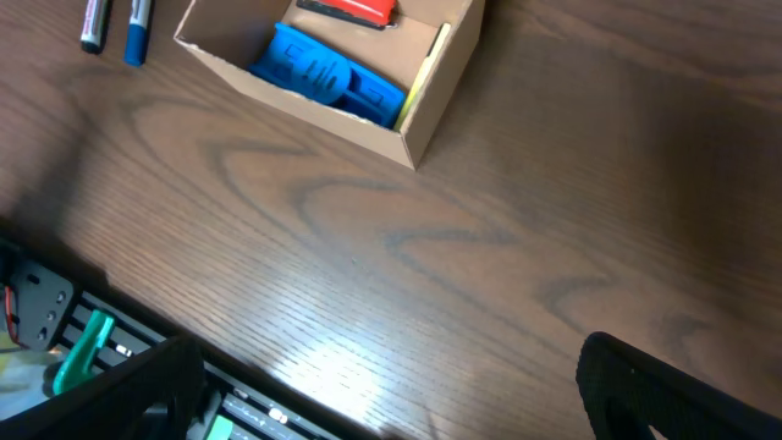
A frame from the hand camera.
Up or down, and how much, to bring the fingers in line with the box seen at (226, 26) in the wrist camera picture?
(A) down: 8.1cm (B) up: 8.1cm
B
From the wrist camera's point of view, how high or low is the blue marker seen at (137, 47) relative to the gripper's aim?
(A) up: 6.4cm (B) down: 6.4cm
A
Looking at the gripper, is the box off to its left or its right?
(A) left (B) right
A
